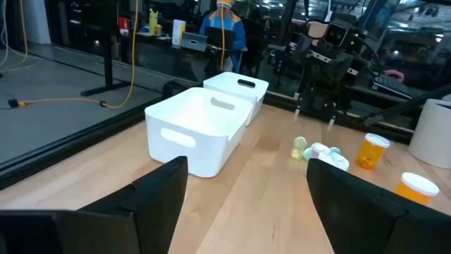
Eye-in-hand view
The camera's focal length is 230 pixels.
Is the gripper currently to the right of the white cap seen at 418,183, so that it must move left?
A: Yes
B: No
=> B
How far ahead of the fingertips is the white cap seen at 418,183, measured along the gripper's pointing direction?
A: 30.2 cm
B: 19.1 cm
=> B
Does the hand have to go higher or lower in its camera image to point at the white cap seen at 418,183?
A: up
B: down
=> B
